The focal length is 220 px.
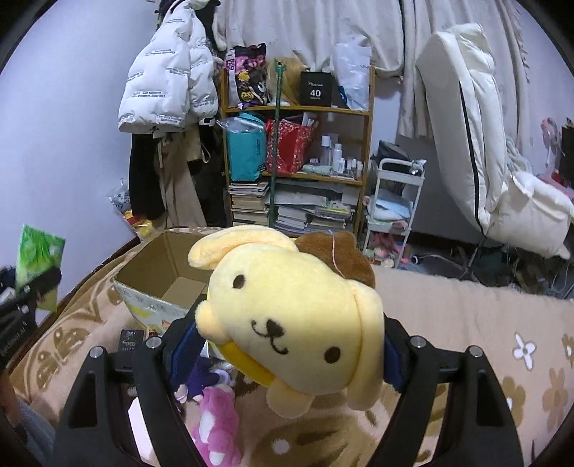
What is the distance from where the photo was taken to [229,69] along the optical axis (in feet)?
2.551

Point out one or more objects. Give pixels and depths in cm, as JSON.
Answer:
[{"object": "brown beret", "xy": [353, 258], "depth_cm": 9.8}]

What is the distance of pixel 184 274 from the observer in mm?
398

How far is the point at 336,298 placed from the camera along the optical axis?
0.263 ft

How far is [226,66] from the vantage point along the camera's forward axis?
780 millimetres

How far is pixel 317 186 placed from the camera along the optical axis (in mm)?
1082

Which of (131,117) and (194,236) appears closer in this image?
(194,236)

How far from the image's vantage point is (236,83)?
2.647ft

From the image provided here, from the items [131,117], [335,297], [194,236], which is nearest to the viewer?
[335,297]

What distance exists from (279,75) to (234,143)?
1.266 ft

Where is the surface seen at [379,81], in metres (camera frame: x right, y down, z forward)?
(0.501, -0.840, 0.892)

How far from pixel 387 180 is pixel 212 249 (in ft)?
3.599

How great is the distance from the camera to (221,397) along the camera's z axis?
0.184m

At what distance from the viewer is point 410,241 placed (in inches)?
50.76

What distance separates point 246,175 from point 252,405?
968 mm

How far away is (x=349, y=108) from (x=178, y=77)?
73.0 centimetres

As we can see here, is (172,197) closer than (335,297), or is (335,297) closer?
(335,297)

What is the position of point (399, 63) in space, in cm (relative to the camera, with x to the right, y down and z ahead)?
(55.0, -84.5, 71.2)
